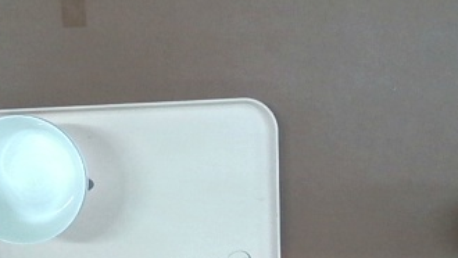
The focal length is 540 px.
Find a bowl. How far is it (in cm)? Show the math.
Location: (20, 178)
Edge pixels: (22, 115), (22, 243)
Size in pixels = 243 - 115 = 128 px
Physical size: about 12.0 cm
Distance = focal length * physical size / size in pixels = 540 * 12.0 / 128 = 50.6 cm
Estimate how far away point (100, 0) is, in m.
0.527
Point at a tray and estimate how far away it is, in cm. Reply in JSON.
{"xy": [181, 215], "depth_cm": 55.9}
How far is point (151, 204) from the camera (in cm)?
55.7
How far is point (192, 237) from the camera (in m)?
0.562
